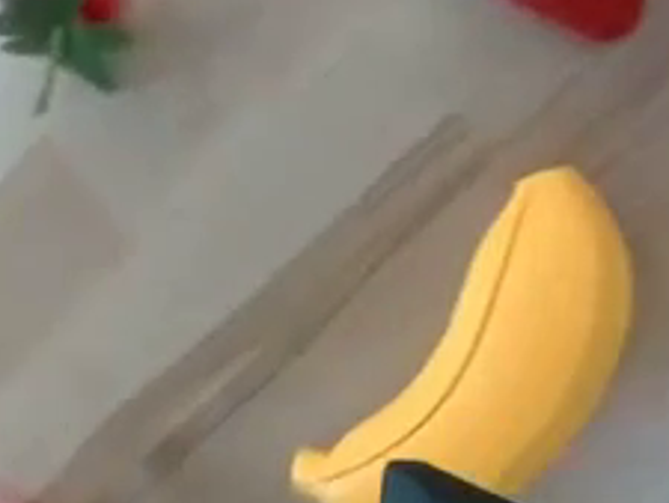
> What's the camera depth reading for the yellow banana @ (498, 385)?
215 millimeters
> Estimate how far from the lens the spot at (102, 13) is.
255 millimeters
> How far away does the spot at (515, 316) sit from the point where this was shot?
215 millimeters
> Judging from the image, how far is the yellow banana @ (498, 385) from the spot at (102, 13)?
136 millimeters
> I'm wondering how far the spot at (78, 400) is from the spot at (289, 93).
104 millimeters
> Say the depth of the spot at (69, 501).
274 millimeters
